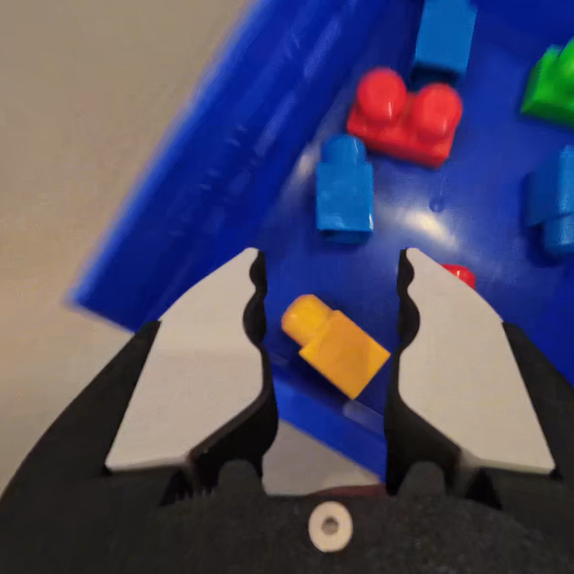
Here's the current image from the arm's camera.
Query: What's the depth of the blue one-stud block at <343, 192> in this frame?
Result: around 193 millimetres
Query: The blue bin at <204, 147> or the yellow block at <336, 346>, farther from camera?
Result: the yellow block
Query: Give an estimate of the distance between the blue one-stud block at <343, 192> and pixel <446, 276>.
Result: around 104 millimetres
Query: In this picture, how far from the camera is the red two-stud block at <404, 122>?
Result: around 201 millimetres
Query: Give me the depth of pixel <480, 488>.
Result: around 59 millimetres
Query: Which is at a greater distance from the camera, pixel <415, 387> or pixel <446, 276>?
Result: pixel <446, 276>
